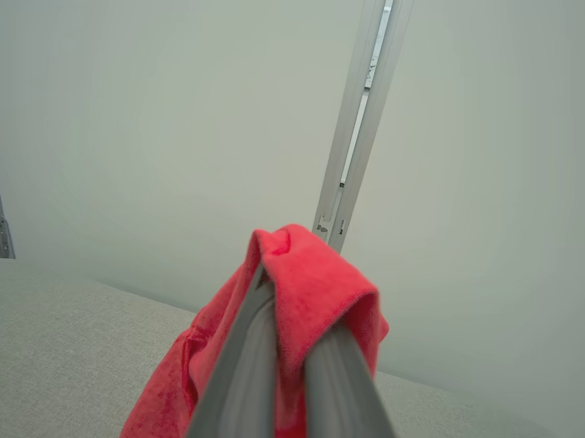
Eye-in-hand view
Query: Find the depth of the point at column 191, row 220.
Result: About 0.749 metres
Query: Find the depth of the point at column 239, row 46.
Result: About 0.589 metres
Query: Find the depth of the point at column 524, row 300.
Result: About 0.637 metres
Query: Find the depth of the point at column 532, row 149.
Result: About 0.549 metres
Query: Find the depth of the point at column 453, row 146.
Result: About 0.578 metres
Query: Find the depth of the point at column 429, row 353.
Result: About 0.730 metres
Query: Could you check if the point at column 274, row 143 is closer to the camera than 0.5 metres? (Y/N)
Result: N
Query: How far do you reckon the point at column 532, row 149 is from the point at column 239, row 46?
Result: About 0.585 metres
